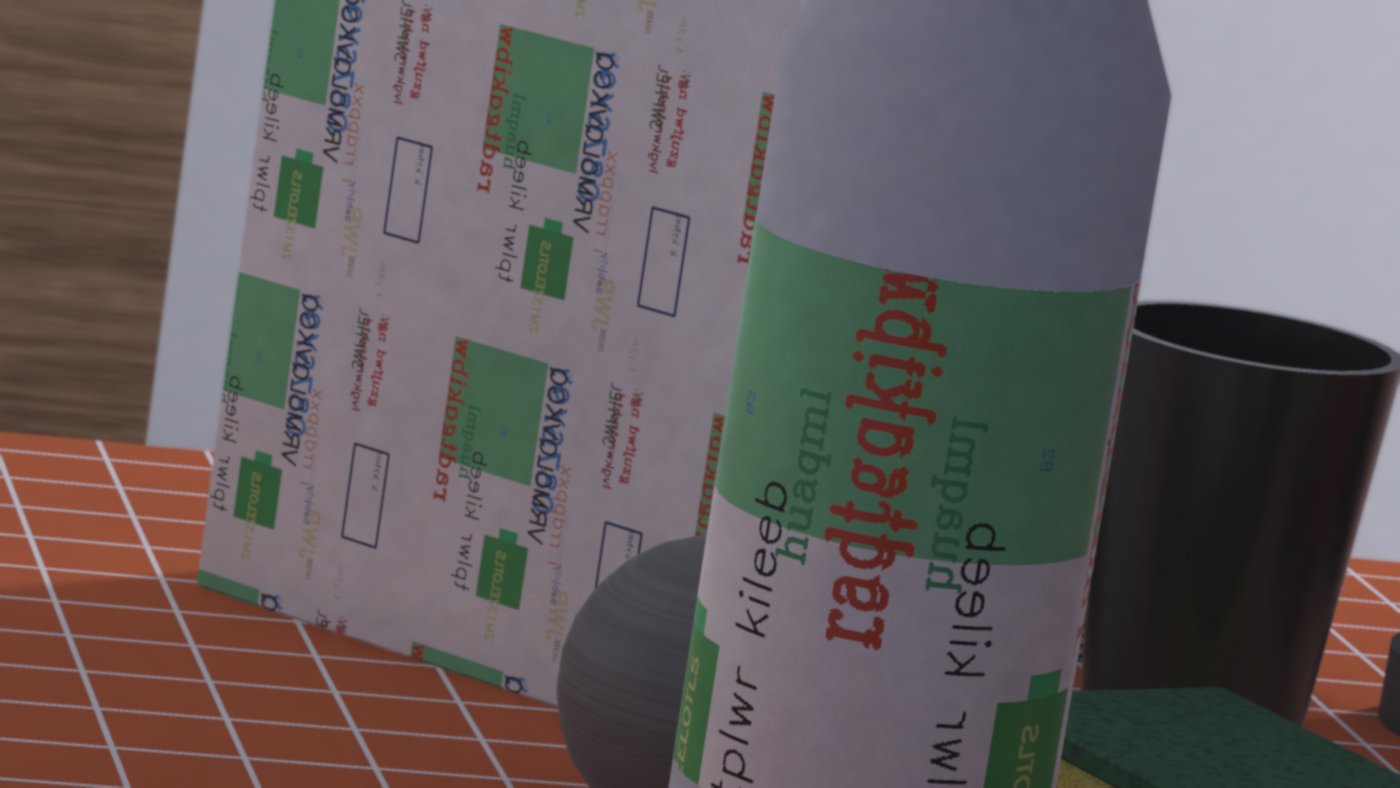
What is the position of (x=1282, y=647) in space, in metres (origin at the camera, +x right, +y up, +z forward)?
(0.131, -0.057, 1.249)

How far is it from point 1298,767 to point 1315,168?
2845 millimetres

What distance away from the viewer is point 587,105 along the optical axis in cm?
125.5

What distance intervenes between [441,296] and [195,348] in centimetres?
292.4

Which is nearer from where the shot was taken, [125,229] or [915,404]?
[915,404]

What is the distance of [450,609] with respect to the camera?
4.234 ft

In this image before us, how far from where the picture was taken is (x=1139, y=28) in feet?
3.473

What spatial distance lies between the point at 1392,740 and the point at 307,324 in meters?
0.286

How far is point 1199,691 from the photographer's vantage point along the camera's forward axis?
1215mm

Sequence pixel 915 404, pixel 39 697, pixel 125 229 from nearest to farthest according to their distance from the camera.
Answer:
pixel 915 404, pixel 39 697, pixel 125 229

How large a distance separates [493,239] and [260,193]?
69 mm

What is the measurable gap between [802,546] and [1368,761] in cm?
17.5

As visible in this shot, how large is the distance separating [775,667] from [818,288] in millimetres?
74

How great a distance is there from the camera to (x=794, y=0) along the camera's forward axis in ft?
4.005

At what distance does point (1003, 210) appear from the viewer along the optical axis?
1.044 metres

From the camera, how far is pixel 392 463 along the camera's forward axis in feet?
4.253

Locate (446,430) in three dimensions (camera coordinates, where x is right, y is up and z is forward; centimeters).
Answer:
(-5.9, -0.8, 128.6)

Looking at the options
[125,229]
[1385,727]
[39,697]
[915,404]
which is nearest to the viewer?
[915,404]

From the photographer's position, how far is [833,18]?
1055 millimetres

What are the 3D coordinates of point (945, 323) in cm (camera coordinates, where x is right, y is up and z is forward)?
(4.6, 1.3, 104.8)

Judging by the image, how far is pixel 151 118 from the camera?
2462 mm

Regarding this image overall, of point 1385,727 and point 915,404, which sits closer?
point 915,404
